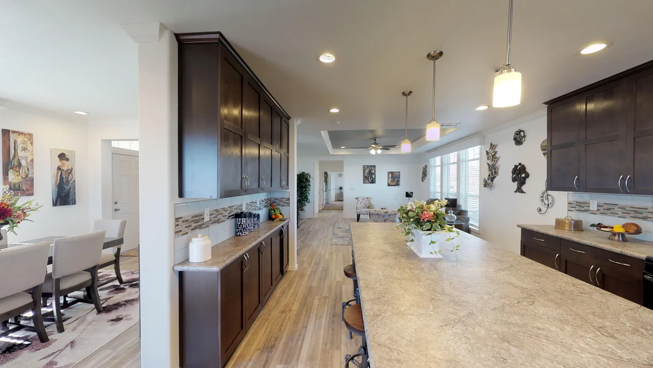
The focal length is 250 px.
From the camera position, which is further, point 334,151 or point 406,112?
point 334,151

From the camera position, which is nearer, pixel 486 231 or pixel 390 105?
pixel 390 105

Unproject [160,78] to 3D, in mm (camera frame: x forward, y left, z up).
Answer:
(1673, 1122, 714)

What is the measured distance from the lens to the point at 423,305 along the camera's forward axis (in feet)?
3.67

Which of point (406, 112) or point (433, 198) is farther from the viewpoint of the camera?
point (433, 198)

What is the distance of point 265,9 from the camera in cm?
146

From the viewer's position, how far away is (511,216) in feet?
14.2

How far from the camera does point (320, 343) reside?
2.24 meters

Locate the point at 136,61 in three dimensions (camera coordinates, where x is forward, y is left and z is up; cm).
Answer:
(216, 166, 107)

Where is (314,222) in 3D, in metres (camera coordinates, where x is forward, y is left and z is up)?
(8.88, 0.43, -1.38)

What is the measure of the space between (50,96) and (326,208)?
10.9 meters

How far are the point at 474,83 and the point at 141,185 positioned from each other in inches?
121

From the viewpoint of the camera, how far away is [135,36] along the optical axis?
165 cm

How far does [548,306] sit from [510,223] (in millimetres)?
3973

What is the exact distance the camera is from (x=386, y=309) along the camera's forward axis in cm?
108

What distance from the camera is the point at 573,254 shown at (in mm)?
2566

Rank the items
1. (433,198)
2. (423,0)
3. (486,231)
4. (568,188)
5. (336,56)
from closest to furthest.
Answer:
(423,0) < (336,56) < (568,188) < (486,231) < (433,198)

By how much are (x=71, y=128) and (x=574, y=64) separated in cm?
674

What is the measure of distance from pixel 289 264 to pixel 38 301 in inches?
108

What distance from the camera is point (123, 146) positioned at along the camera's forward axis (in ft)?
16.7

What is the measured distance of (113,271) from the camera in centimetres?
396

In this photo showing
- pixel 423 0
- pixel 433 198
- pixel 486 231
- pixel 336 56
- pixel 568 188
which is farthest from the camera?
pixel 433 198

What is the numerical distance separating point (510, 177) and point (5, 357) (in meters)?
6.55
